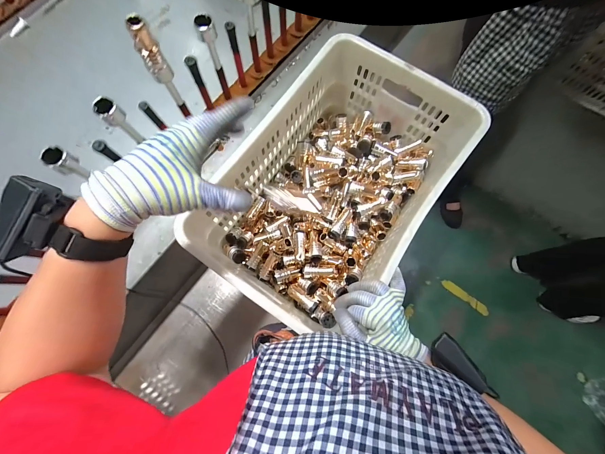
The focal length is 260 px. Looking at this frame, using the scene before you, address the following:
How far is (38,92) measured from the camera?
2.588 ft

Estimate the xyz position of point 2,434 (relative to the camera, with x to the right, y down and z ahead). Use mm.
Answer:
(-229, 158, 196)

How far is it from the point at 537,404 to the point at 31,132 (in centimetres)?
229.6

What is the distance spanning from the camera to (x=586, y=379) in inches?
46.21

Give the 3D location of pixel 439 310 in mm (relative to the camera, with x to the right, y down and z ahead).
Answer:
(682, 418, 1278)

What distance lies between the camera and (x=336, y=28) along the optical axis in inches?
26.43

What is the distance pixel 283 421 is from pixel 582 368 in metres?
1.729

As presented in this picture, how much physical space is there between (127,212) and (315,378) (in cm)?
22.4

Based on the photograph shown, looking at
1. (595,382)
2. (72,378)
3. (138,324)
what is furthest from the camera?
(595,382)

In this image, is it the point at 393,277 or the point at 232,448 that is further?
the point at 393,277

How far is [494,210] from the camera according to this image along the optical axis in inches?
52.91

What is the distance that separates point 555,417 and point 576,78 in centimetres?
137.7

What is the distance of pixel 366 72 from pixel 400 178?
0.801ft

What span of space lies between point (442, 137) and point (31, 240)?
0.681m

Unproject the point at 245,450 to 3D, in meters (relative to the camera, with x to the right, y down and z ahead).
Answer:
(-0.039, 0.151, 0.173)

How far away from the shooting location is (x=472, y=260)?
133.0cm

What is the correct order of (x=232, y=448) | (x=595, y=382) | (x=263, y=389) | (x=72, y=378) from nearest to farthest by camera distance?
(x=232, y=448), (x=263, y=389), (x=72, y=378), (x=595, y=382)

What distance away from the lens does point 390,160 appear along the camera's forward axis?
580 mm

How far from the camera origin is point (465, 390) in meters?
0.235

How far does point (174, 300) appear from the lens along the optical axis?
648 millimetres

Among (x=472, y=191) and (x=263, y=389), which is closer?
(x=263, y=389)

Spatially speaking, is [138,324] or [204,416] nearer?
[204,416]

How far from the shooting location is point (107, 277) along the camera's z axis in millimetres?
260
